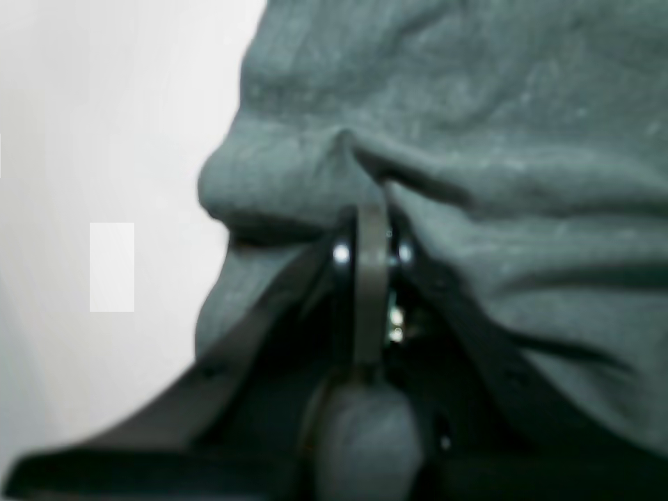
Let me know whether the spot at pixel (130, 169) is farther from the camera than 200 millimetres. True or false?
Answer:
false
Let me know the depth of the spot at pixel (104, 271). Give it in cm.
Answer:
14.5 centimetres
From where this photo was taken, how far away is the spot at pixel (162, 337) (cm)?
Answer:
13.7 centimetres
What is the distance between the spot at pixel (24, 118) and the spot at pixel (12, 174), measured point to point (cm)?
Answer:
2.3 centimetres
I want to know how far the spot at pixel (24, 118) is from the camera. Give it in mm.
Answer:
159 millimetres
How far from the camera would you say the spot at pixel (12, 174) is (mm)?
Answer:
162 millimetres
